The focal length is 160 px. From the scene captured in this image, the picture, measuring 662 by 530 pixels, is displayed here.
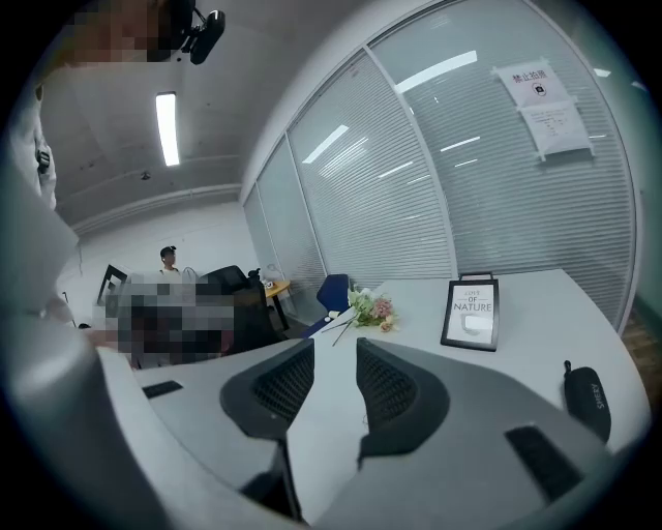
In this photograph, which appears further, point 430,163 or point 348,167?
point 348,167

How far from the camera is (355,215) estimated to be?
1.10 metres

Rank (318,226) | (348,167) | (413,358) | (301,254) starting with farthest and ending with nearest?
(301,254), (318,226), (348,167), (413,358)

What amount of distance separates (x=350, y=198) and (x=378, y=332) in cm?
91.8

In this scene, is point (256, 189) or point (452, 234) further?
point (256, 189)

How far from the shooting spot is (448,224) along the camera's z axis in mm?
680

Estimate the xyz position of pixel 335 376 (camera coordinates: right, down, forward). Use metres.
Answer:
(0.003, 0.315, 0.384)

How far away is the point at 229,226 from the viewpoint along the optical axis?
300.5cm

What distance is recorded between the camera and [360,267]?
1212mm

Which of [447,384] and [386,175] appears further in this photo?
[386,175]

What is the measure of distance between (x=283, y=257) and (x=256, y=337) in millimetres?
1441

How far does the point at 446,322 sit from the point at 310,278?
1582mm

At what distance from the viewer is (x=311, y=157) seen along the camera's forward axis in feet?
4.04

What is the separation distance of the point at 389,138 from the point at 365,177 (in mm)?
285

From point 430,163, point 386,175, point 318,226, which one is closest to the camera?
point 430,163

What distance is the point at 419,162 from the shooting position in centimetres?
68.4

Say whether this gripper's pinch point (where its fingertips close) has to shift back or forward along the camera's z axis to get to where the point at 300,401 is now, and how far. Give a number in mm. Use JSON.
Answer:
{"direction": "back", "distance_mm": 23}

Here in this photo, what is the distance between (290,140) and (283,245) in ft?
4.32

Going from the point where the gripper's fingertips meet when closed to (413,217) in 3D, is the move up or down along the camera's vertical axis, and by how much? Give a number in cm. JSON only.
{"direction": "up", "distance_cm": 31.3}

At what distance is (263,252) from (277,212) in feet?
3.92

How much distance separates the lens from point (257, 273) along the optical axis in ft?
9.35

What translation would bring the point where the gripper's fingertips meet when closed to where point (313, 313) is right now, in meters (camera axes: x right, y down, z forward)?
(-0.275, 0.625, 1.981)

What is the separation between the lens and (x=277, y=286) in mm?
1998

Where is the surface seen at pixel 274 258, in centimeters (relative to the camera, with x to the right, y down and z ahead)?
(-100.3, -9.4, 252.5)

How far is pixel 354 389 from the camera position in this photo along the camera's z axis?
0.32 metres

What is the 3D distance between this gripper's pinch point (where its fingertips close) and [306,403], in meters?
0.36

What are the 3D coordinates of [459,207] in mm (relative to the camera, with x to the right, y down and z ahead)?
(620, -279, 629)
